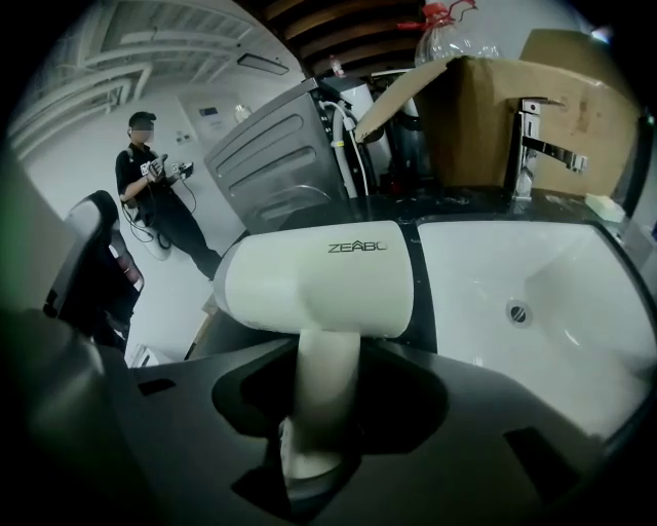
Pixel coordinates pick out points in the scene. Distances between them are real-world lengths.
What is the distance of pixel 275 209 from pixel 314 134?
0.308m

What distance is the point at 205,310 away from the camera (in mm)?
1426

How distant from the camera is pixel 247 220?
64.5cm

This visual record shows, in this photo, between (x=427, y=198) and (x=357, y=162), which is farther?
(x=357, y=162)

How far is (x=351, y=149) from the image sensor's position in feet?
1.256

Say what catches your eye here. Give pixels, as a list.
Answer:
- white plastic hair dryer (317, 277)
- dark bench (426, 309)
- white sink (555, 257)

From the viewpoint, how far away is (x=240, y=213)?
624 millimetres

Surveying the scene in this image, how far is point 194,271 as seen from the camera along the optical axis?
4.462 ft

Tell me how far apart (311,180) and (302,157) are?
0.073 m

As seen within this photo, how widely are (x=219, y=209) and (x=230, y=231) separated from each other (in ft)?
1.062

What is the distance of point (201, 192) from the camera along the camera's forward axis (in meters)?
1.445

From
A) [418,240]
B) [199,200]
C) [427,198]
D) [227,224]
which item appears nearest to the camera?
[418,240]

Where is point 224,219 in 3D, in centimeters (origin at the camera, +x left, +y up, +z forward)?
(133.4, 54.9, 172.9)

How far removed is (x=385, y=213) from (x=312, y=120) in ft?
1.058

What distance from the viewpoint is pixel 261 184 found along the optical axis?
496mm

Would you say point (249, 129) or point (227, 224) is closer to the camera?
point (249, 129)

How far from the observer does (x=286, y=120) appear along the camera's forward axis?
326 mm

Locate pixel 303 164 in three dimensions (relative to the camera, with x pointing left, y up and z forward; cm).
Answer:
(7.6, 28.9, 41.4)
